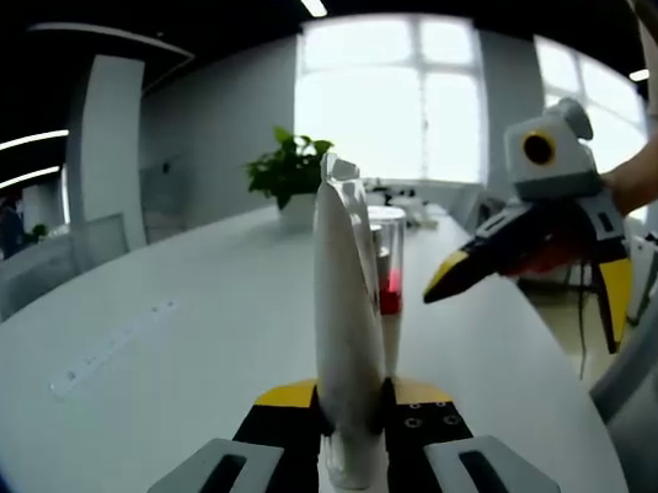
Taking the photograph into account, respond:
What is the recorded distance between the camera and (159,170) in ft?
8.266

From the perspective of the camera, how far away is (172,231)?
267.4cm

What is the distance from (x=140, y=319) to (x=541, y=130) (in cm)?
54.6

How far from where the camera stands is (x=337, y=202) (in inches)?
2.90

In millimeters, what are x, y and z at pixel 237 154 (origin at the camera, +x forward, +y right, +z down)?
(2394, -913, -932)

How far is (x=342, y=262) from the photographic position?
2.89 inches

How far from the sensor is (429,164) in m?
2.108

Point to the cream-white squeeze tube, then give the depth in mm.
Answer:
(346,323), 75 mm

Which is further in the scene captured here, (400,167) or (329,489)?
(400,167)

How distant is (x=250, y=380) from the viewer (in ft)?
0.749

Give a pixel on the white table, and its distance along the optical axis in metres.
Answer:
(171,336), 0.299 metres

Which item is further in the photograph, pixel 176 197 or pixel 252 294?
pixel 176 197

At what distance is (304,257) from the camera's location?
0.613m

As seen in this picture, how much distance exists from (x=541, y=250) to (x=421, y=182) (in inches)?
84.59

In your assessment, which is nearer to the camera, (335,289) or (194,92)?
(335,289)

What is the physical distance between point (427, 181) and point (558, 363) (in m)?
2.147

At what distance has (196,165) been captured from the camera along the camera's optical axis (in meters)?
2.500

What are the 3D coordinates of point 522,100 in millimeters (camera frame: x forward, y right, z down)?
(1624, 1724, -1411)

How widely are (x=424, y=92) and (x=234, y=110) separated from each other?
183.8cm
